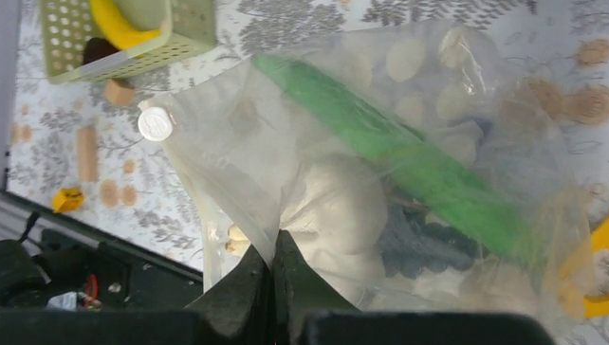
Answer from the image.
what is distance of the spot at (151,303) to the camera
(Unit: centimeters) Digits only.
51.8
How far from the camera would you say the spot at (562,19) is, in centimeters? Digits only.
32.8
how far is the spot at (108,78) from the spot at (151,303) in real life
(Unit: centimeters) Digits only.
30.0
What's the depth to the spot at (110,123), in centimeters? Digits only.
54.8
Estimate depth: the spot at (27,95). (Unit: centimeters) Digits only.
63.1
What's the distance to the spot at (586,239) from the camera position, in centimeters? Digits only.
32.1
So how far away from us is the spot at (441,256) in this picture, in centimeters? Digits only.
28.0
